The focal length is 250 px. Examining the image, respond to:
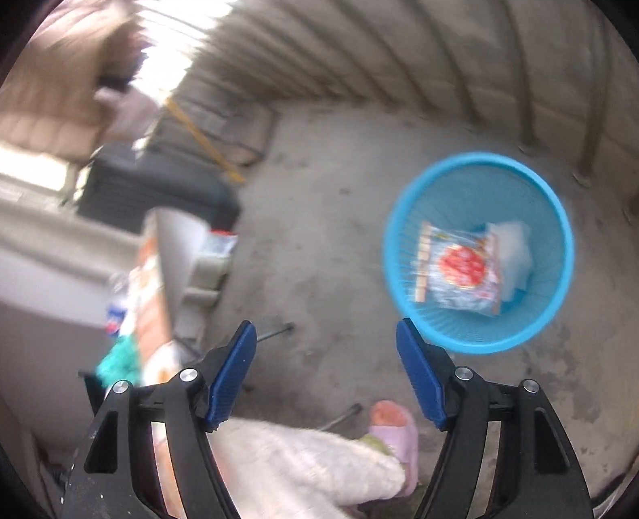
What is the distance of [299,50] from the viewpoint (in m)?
0.58

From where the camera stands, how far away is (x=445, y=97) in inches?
17.37

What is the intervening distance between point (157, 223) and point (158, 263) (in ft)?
0.69

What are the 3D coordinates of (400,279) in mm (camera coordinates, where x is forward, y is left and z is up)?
(300, -101, -25)

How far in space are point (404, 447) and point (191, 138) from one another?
172.5 cm

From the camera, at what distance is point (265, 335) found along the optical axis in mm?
758

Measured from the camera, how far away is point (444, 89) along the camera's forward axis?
0.41m

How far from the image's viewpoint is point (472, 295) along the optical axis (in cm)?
28.6

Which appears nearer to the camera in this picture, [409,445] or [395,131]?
[409,445]

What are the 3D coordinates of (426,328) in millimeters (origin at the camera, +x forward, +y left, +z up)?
(263, -124, -80)

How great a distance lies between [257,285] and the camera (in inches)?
35.33

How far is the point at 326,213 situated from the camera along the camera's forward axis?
73.2 cm

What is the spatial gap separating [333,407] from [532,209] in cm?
60.2

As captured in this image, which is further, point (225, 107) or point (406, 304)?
point (225, 107)

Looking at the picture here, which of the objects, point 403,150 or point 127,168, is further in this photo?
point 127,168

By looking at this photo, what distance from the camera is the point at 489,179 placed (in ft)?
0.82

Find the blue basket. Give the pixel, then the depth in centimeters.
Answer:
[405, 280], 30.2 centimeters

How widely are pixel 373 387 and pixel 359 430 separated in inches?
4.95
